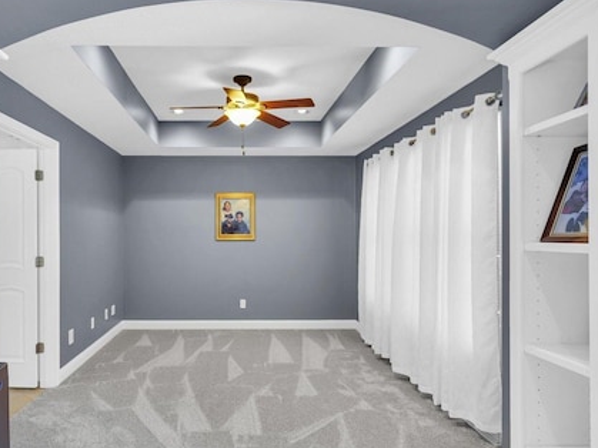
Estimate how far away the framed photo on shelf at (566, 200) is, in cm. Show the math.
Edges: (577, 146), (576, 242)
True span ≈ 33.8 cm
Span in the image = sqrt((577 - 576)^2 + (242 - 146)^2) = 96 px
Focal length ≈ 500 px
Distance = focal length * true span / span in the image = 500 * 33.8 / 96 = 176.0 cm
